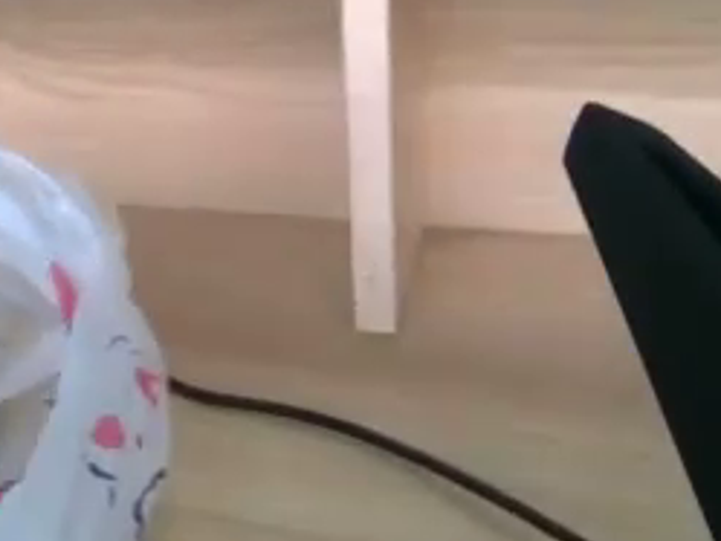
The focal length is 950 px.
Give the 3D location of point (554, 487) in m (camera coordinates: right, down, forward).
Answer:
(0.062, 0.073, 0.355)

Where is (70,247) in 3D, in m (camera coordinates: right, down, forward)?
(-0.097, -0.007, 0.307)

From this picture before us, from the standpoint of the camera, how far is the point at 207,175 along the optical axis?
53.4cm

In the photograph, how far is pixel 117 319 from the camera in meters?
0.29

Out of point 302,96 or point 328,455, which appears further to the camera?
point 302,96

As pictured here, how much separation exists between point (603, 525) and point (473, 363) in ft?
0.30

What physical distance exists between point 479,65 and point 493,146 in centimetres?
4.2

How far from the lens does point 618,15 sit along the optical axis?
1.458 feet

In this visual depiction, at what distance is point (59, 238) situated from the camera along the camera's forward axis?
1.016 ft

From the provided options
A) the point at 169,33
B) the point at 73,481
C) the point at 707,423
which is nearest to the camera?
the point at 707,423

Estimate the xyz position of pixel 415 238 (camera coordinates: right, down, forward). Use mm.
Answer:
(24, -16, 475)

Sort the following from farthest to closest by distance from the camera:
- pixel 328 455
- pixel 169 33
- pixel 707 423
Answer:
pixel 169 33, pixel 328 455, pixel 707 423

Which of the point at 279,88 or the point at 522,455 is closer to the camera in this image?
the point at 522,455

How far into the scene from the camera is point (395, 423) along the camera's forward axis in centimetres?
38.1

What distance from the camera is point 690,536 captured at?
13.27 inches

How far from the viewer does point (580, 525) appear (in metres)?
0.34

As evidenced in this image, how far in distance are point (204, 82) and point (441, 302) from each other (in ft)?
0.57

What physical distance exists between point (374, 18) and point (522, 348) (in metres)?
0.15

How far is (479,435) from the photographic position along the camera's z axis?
37.6 cm

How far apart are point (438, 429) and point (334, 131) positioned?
187 mm

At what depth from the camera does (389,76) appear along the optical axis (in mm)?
381

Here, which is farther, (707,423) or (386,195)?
(386,195)

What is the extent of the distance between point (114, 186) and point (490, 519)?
314 mm
